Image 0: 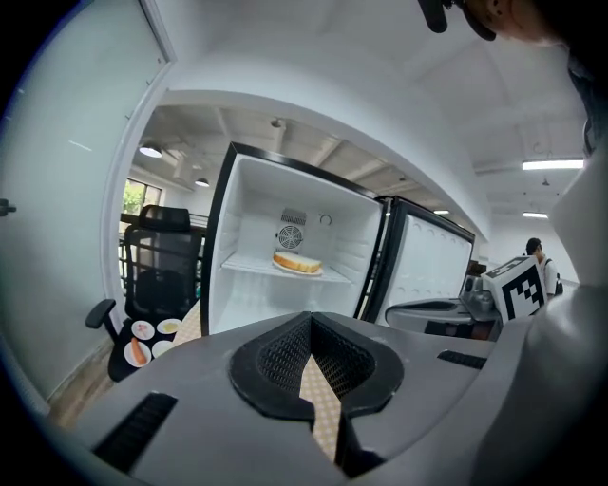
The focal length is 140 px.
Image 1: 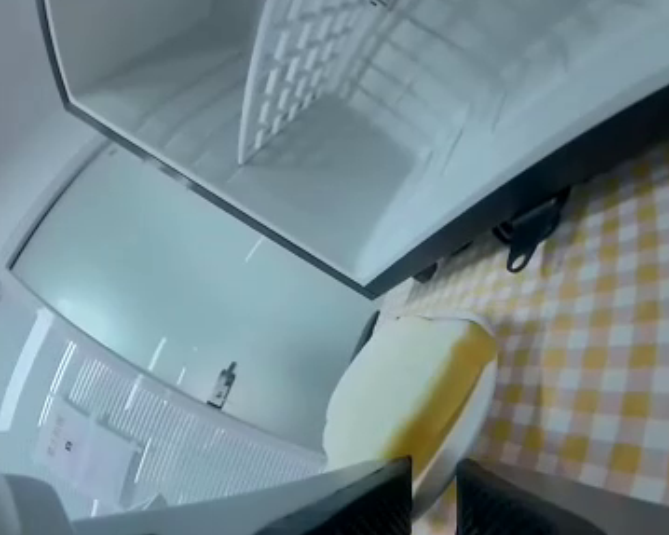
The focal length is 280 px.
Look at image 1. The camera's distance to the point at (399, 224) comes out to 27.6 centimeters.
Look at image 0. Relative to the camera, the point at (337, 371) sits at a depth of 7.2 centimeters.
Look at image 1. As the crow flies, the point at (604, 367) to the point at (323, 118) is 37.7 centimeters.
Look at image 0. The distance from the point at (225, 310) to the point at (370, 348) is 43.2 centimeters.
